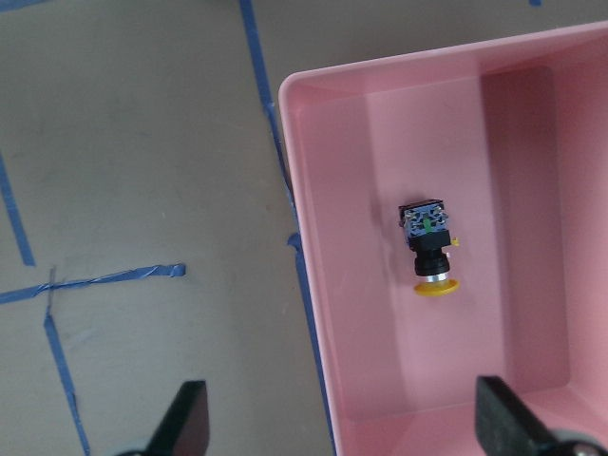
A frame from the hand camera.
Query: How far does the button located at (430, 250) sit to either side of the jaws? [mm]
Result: right: 89 millimeters
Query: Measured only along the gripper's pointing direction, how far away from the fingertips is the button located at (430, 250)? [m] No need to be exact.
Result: 0.21 meters
